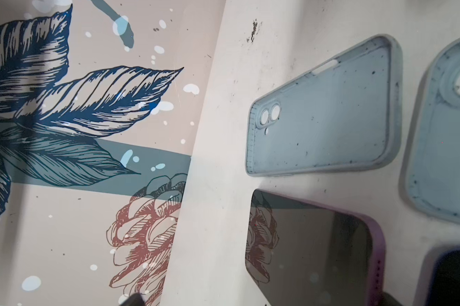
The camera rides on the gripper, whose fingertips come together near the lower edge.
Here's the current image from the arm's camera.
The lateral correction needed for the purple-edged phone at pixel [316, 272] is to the right.
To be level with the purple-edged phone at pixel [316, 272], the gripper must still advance 4.3 cm.
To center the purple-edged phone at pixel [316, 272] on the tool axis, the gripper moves 3.7 cm right and 3.4 cm down.
